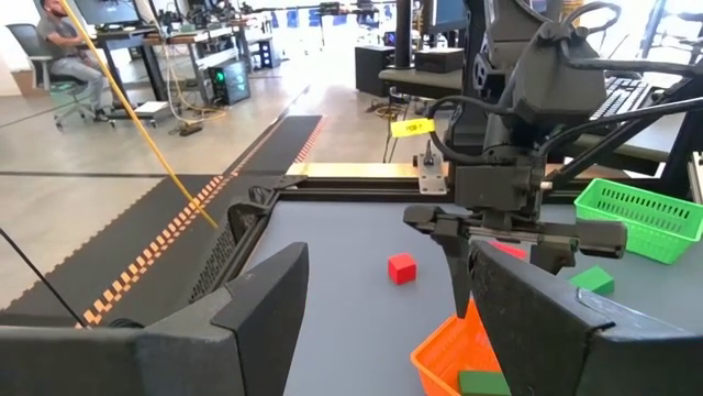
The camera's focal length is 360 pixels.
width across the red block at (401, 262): 3.9 centimetres
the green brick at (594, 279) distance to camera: 46.4 centimetres
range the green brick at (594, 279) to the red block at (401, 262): 25.4 centimetres
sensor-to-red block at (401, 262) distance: 50.3 centimetres
